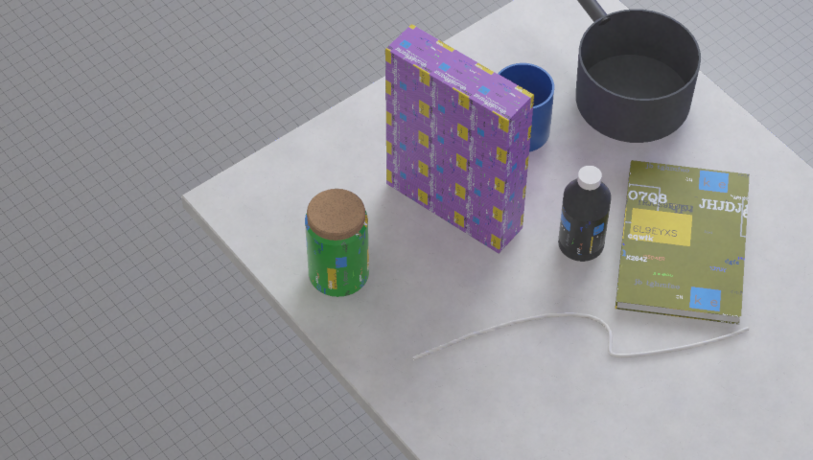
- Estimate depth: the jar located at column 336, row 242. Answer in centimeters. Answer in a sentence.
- The estimated depth of the jar located at column 336, row 242 from the camera is 244 cm.
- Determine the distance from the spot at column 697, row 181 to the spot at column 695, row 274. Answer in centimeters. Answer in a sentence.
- The distance from the spot at column 697, row 181 to the spot at column 695, row 274 is 16 cm.
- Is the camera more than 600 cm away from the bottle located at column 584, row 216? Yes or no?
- No.
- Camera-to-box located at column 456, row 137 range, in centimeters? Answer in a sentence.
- Along the camera's viewing axis, the box located at column 456, row 137 is 246 cm out.
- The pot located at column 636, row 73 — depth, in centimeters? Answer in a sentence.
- The scene depth at the pot located at column 636, row 73 is 277 cm.
